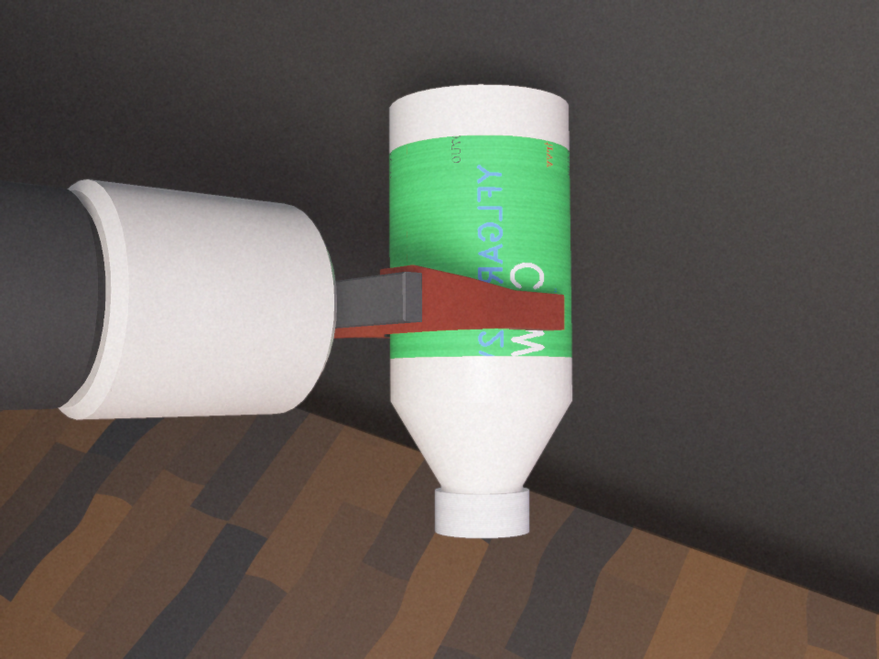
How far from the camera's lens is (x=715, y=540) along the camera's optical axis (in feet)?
1.867

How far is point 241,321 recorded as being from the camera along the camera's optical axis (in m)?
0.246

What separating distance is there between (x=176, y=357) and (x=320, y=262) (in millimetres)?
46

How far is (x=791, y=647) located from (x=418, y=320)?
27.2cm

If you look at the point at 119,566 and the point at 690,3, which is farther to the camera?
the point at 119,566

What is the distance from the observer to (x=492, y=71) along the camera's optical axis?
1.257 feet

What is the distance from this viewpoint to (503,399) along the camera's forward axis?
305mm

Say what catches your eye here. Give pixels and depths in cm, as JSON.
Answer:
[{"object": "bottle", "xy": [502, 232], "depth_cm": 30.7}]

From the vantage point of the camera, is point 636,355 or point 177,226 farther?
point 636,355

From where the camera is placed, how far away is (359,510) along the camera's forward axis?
0.532 meters

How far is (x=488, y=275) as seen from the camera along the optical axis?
0.306m

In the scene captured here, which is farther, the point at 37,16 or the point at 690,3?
the point at 37,16

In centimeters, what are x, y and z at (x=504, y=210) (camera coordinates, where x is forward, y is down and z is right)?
(30.8, -3.5, 1.9)

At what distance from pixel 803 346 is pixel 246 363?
0.248 meters

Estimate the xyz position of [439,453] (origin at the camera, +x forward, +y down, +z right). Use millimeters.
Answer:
(318, 38, 0)

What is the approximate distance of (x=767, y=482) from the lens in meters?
0.498

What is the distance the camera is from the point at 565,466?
1.947ft

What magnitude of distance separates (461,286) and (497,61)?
143 mm
